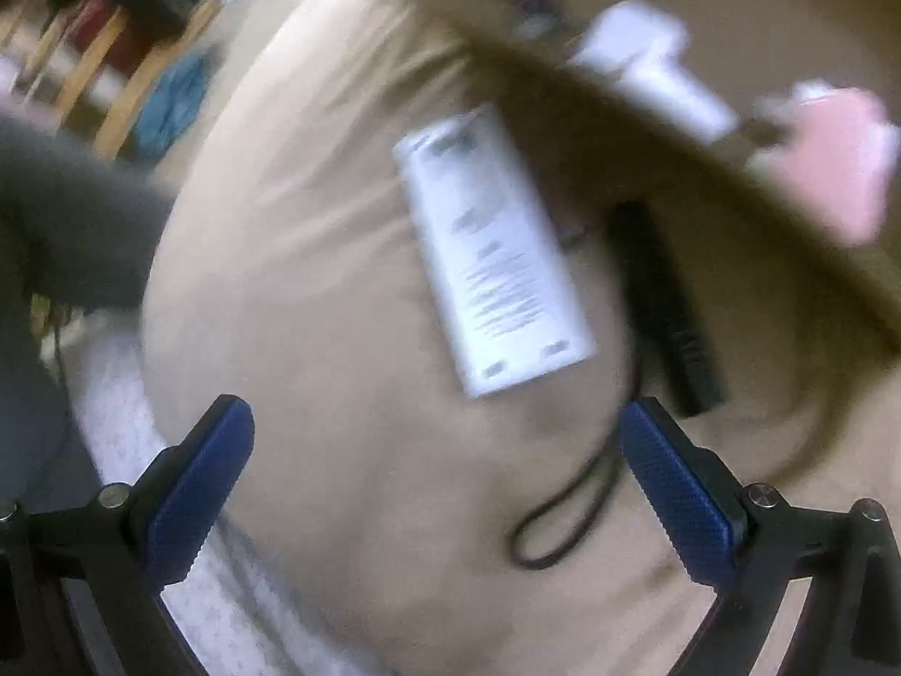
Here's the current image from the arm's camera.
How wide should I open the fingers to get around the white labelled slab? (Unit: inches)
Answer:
Roughly 2.2 inches.
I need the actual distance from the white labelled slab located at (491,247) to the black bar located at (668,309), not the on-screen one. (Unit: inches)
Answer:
Roughly 3.0 inches.
